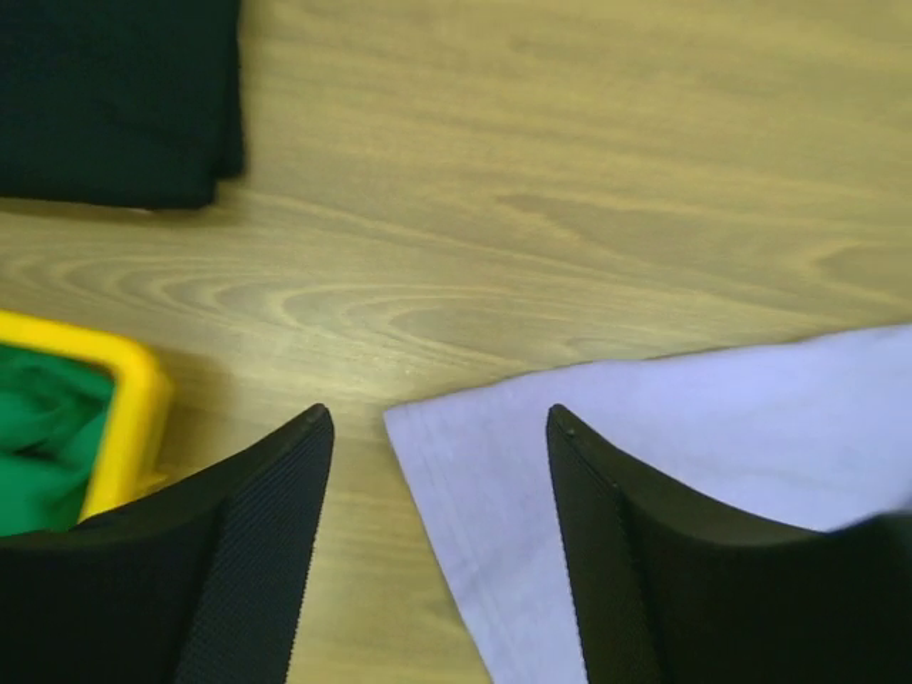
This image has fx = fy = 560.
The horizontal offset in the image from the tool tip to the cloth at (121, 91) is six inches to the left.
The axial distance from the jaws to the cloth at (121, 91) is seven inches.
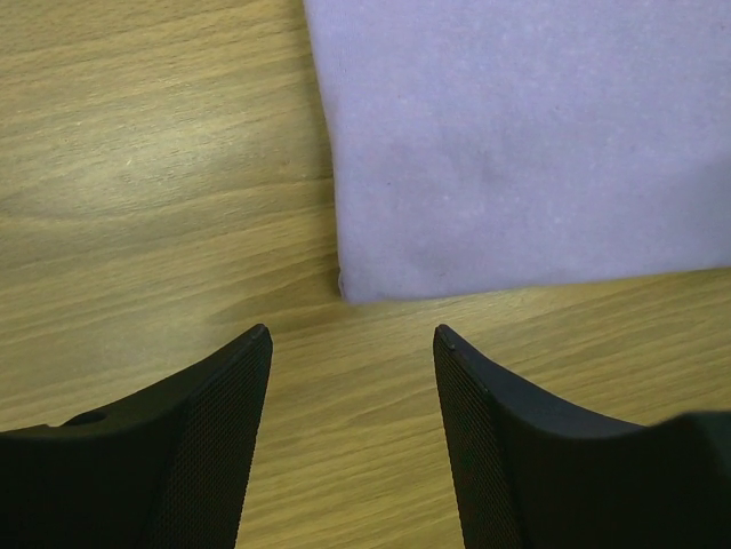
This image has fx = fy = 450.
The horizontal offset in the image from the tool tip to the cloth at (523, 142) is three inches to the right.
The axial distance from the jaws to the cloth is four inches.
